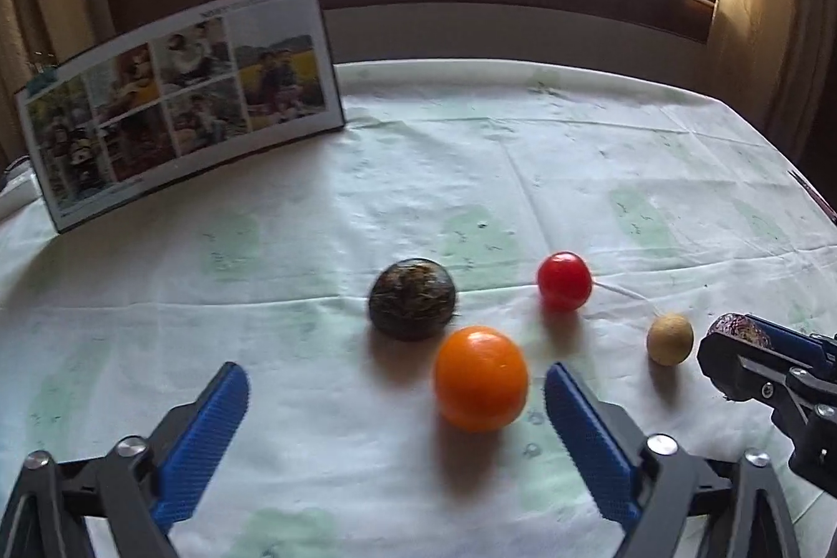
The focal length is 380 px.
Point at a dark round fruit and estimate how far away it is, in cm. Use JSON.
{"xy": [413, 300], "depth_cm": 16.4}
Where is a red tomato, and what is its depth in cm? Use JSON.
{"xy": [565, 278], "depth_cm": 16.8}
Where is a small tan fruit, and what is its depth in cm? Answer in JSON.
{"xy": [669, 337], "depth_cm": 14.1}
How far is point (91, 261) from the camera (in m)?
0.224
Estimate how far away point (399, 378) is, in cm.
16.0
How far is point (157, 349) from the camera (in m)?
0.172
